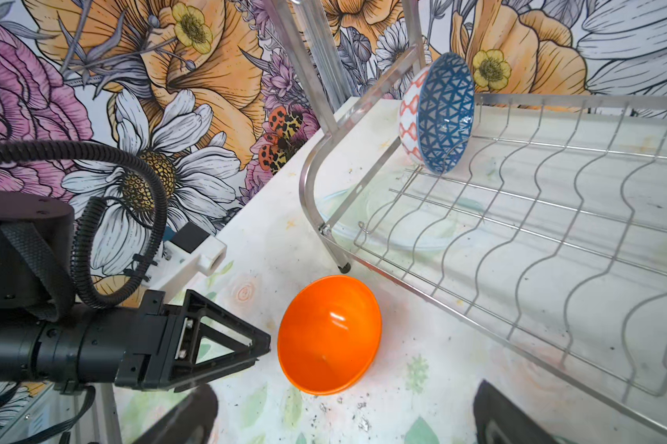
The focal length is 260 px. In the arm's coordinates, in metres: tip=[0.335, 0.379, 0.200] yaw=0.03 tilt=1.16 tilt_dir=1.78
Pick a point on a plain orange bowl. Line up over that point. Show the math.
Plain orange bowl: pixel (331, 326)
Going straight down, the gripper lands at: (421, 438)
Gap right in the image: about -0.085 m
Gap up in the image: about 0.105 m
Image right, in the arm's axes = (cos(yaw), sin(yaw)) = (cos(0.03), sin(0.03)) = (1.000, 0.030)
Image up, in the arm's axes = (-sin(yaw), cos(yaw)) = (-0.030, 1.000)
Move = gap right * image right + gap up * image up = -0.085 * (1.000, 0.030) + 0.105 * (-0.030, 1.000) = (-0.088, 0.102) m
Goal = tip + move = (0.335, 0.379) + (-0.088, 0.102) = (0.247, 0.481) m
Distance to move = sqrt((-0.088)^2 + 0.102^2) = 0.135 m
Lined up before moving (within 0.02 m)? 0.135 >= 0.02, so no
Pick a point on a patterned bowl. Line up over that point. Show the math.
Patterned bowl: pixel (435, 114)
Going straight down, the gripper lands at: (421, 438)
Gap right in the image: about 0.090 m
Gap up in the image: about 0.322 m
Image right, in the arm's axes = (cos(yaw), sin(yaw)) = (cos(0.03), sin(0.03)) = (1.000, 0.030)
Image up, in the arm's axes = (-sin(yaw), cos(yaw)) = (-0.030, 1.000)
Move = gap right * image right + gap up * image up = 0.090 * (1.000, 0.030) + 0.322 * (-0.030, 1.000) = (0.080, 0.325) m
Goal = tip + move = (0.335, 0.379) + (0.080, 0.325) = (0.415, 0.704) m
Distance to move = sqrt(0.080^2 + 0.325^2) = 0.335 m
Lined up before moving (within 0.02 m)? 0.335 >= 0.02, so no
